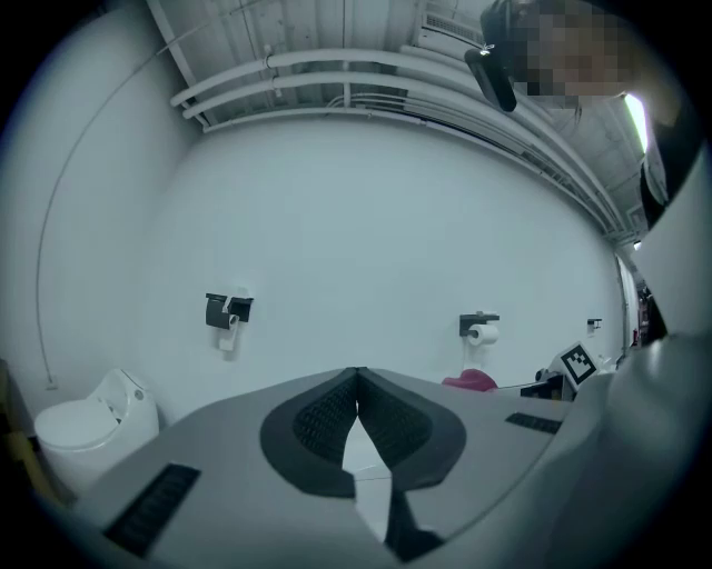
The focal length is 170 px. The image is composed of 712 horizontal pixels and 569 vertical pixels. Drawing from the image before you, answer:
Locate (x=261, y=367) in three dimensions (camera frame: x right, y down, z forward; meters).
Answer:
(-0.389, 0.352, 0.621)

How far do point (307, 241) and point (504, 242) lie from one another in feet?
3.733

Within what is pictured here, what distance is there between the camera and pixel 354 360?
65.0 cm

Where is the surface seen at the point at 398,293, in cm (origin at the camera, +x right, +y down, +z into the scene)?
(19.6, 4.0, 71.7)

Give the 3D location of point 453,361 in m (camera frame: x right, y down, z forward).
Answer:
(0.452, 0.351, 0.660)

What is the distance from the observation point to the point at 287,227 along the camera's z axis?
30.17 inches

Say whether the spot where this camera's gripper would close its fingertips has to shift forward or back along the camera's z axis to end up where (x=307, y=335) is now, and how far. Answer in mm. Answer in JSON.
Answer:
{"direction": "forward", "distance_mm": 553}

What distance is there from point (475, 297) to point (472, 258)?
207 millimetres

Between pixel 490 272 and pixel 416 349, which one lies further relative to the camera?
pixel 490 272

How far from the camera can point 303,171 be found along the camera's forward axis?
0.852 metres

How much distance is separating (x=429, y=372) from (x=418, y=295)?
0.349 m

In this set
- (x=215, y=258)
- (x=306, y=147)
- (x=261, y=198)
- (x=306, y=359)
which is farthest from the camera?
(x=306, y=147)

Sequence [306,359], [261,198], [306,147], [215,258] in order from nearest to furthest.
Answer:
[306,359] → [215,258] → [261,198] → [306,147]

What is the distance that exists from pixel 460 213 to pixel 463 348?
729mm

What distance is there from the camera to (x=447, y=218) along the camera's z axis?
818 millimetres

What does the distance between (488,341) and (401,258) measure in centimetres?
53.6

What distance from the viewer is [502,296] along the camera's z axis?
735mm

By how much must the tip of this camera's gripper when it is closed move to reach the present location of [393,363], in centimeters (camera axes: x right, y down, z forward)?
(15.7, 27.8, 54.3)

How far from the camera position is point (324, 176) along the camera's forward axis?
847 mm

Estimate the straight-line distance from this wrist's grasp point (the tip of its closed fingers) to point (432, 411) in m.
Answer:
0.059

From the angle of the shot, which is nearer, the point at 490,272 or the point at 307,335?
the point at 307,335

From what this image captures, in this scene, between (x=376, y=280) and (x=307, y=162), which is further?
(x=307, y=162)

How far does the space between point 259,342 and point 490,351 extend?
108.3 centimetres

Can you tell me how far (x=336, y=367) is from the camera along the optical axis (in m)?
0.641

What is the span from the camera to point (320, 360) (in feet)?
2.108

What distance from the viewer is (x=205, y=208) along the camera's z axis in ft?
2.564

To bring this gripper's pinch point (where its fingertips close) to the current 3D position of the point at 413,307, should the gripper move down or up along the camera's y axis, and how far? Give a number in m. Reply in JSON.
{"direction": "down", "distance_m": 0.045}
